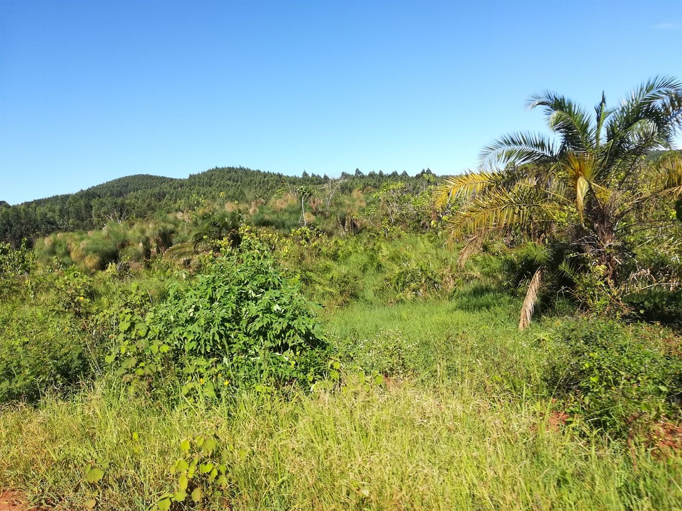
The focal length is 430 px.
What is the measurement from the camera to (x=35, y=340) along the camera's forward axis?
6035mm

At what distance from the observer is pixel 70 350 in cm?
558

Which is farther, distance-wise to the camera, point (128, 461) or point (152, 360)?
point (152, 360)

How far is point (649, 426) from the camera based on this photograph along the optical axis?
11.7 feet

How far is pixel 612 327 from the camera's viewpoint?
586 centimetres

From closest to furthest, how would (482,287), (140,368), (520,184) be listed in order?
1. (140,368)
2. (520,184)
3. (482,287)

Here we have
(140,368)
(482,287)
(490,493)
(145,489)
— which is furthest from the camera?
(482,287)

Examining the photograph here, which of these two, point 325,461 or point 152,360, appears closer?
point 325,461

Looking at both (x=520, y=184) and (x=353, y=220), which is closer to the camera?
(x=520, y=184)

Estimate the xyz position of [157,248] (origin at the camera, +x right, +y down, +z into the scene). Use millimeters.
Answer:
(-7945, -285, 18812)

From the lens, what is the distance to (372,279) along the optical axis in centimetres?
1366

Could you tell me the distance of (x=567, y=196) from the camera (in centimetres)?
877

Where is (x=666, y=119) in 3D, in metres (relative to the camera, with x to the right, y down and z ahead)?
(5.91, -2.47, 7.89)

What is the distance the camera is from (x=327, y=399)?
12.6ft

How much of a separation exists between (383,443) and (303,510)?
71cm

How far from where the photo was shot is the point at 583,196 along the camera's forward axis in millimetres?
7324

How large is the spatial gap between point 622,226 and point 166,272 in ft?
44.6

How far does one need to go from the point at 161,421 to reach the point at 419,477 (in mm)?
2473

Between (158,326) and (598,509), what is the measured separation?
437 centimetres

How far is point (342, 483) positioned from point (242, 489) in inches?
30.0

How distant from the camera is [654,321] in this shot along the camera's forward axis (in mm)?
7582

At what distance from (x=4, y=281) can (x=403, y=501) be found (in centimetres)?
1668

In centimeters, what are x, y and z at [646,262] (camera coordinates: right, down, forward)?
(639, 14, 908)
